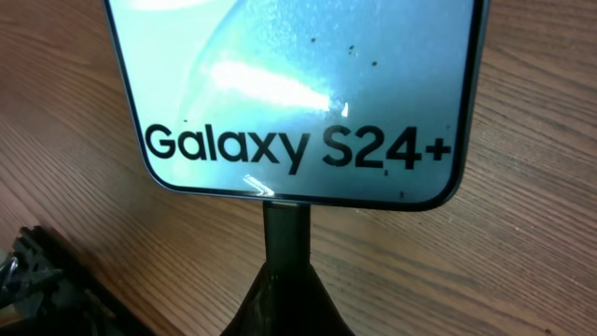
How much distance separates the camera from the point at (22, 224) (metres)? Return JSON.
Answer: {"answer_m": 0.379}
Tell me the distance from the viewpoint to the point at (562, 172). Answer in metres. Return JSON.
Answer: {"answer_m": 0.205}
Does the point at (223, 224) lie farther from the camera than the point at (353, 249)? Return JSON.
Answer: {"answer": true}
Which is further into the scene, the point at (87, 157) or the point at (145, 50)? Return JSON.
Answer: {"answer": "point at (87, 157)"}
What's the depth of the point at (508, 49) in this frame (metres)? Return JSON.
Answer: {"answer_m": 0.223}
